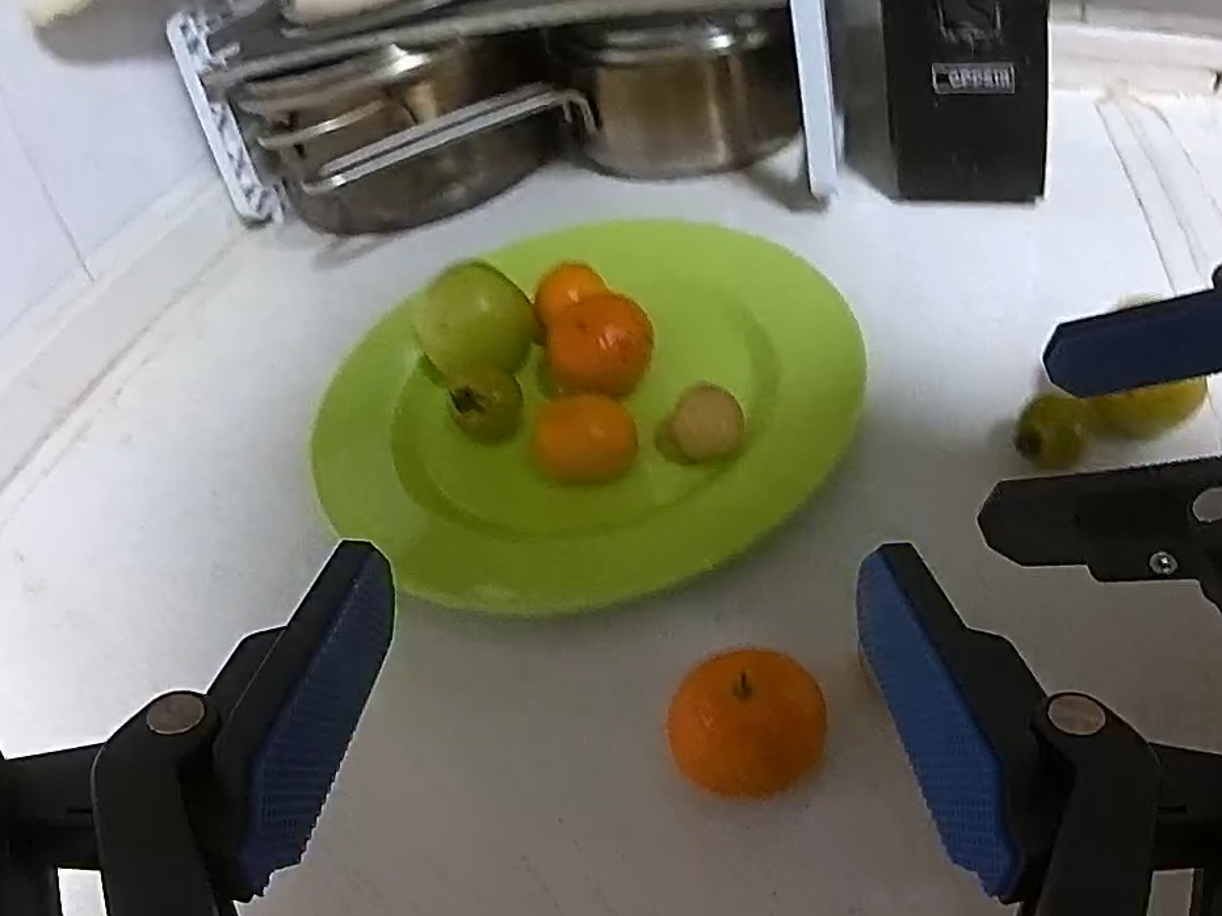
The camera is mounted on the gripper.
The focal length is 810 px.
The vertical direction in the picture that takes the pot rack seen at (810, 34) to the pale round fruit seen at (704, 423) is down.
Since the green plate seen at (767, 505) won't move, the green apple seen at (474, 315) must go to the right in the image to meet it.
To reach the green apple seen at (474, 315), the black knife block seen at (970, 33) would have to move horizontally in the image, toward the left.
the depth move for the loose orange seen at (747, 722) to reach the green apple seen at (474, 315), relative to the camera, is farther
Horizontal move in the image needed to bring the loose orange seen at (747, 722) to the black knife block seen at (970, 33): right.
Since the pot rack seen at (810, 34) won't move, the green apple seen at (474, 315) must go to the right in the image to meet it.
